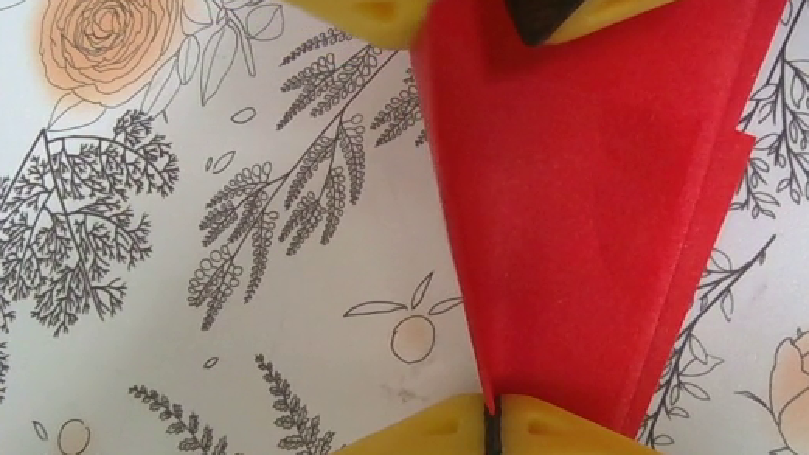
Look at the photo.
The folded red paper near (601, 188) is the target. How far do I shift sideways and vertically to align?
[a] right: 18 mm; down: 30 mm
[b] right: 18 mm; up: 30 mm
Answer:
b
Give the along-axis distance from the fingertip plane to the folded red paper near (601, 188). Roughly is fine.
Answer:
23 mm
